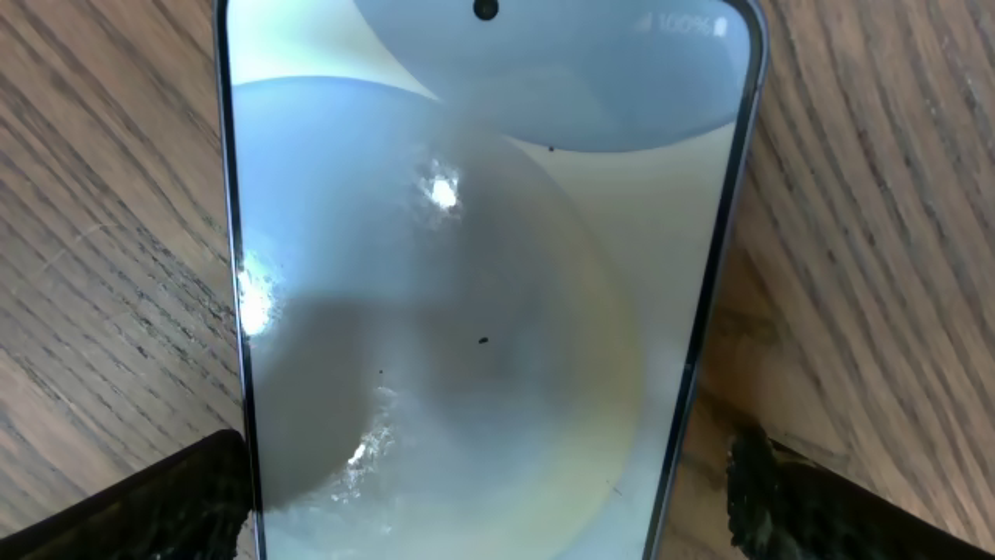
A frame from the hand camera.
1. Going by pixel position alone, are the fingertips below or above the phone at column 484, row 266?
Below
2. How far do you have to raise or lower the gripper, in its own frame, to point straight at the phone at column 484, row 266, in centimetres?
3.6cm up
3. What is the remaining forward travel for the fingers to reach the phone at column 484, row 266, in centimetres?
0.9cm
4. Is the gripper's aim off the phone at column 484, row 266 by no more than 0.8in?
No
